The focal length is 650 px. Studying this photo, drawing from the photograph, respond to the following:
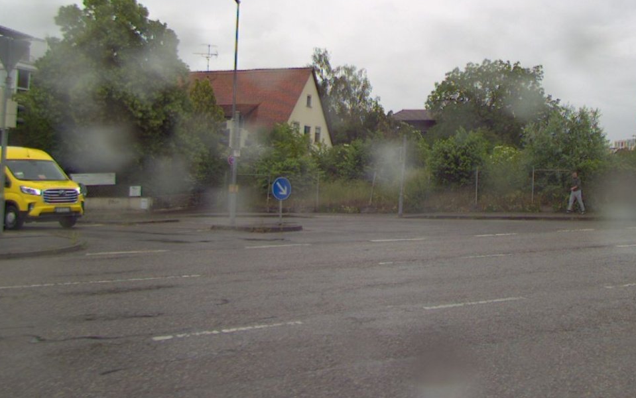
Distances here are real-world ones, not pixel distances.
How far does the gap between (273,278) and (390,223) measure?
11.6 ft

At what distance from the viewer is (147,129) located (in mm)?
35138

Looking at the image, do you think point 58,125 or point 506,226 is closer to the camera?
point 506,226

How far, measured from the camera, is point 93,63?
32807 mm

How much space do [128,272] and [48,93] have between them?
26.4 metres

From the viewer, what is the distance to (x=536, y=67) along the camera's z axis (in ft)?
238

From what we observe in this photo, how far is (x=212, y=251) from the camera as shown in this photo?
11.1m

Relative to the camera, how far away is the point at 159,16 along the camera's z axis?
3510cm

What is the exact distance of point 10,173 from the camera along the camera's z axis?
1957cm

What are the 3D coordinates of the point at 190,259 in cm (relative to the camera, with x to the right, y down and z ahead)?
(-200, 90, 1054)

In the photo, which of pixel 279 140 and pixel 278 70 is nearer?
pixel 279 140

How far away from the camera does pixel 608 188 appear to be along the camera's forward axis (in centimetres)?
2636

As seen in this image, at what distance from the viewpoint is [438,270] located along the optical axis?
927cm

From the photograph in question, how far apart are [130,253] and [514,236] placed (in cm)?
801

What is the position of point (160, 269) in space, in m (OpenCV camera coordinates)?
(-2.11, 0.91, 9.08)

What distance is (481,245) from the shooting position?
40.7 ft

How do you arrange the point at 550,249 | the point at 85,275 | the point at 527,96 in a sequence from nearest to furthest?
the point at 85,275 → the point at 550,249 → the point at 527,96

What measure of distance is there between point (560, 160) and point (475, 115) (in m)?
46.7

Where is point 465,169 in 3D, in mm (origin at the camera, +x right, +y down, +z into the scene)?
(6625, -1266, 28803)

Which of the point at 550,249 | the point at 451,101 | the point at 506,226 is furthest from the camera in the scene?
the point at 451,101

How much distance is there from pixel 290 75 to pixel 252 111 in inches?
177

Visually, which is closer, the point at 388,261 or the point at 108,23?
the point at 388,261

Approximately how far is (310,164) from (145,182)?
885 cm
